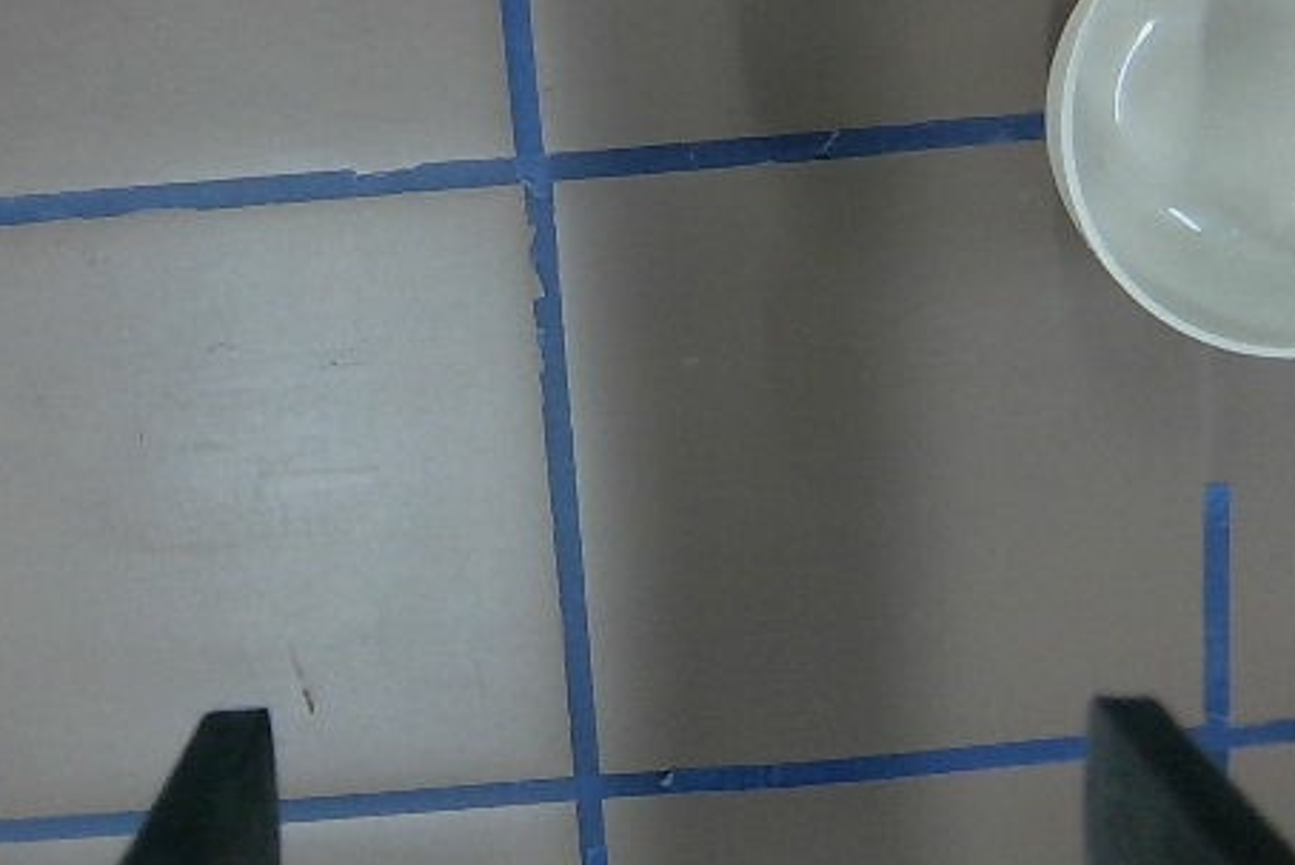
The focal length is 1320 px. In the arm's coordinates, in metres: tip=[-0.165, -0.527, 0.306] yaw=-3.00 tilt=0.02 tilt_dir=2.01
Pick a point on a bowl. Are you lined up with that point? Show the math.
Bowl: at (1262, 72)
Going straight down, the gripper lands at: (606, 302)
Error right in the image ≈ 0.228 m
Error up in the image ≈ 0.077 m
Image right, in the arm's axes = (cos(yaw), sin(yaw)) = (cos(-3.00), sin(-3.00)) = (-0.990, -0.141)
Image up, in the arm's axes = (-sin(yaw), cos(yaw)) = (0.141, -0.990)
Move = error right × image right + error up × image up = 0.228 × (-0.990, -0.141) + 0.077 × (0.141, -0.990) = (-0.215, -0.108) m
New position = tip + move = (-0.165, -0.527) + (-0.215, -0.108) = (-0.380, -0.635) m
Distance to move = √((-0.215)² + (-0.108)²) = 0.241 m
Lined up (within 0.02 m)? 0.241 ≥ 0.02, so no
